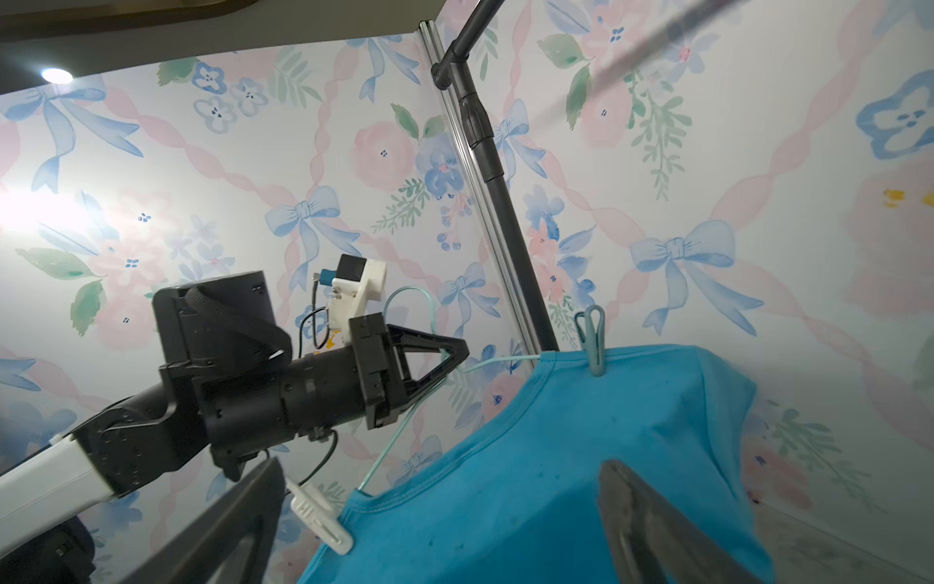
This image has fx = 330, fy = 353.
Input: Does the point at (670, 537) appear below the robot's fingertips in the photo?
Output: yes
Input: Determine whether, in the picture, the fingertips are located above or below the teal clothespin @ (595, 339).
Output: below
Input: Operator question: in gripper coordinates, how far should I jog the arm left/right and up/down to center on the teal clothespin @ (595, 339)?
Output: 12.9 cm to the right / 7.6 cm down
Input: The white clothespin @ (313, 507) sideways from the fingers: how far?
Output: 10.0 cm to the left
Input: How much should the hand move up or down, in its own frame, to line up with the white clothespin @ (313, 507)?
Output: 15.4 cm down
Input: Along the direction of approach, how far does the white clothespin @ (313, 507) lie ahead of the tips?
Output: 8.7 cm
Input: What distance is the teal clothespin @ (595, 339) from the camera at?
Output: 28.9 cm
